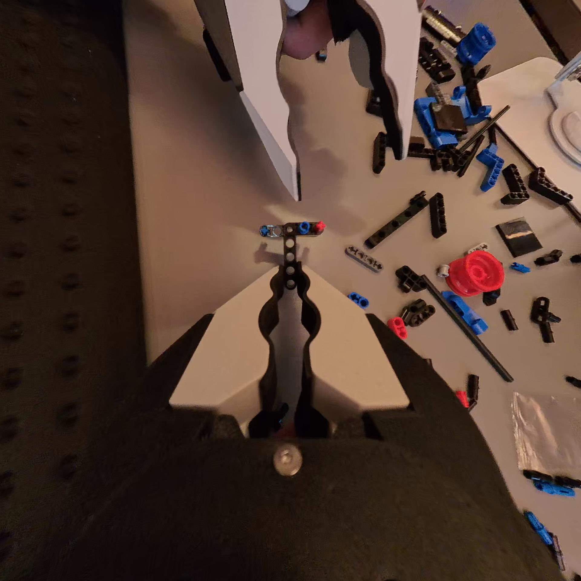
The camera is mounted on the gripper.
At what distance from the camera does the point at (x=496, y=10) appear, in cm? ~32.0 centimetres.
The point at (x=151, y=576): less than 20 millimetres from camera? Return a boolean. False
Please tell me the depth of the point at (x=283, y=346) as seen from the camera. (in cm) ~15.7 centimetres.
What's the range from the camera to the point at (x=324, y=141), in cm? ~21.1 centimetres.
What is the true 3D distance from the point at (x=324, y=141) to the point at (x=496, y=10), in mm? ~357 millimetres.
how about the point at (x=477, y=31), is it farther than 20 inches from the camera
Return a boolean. False
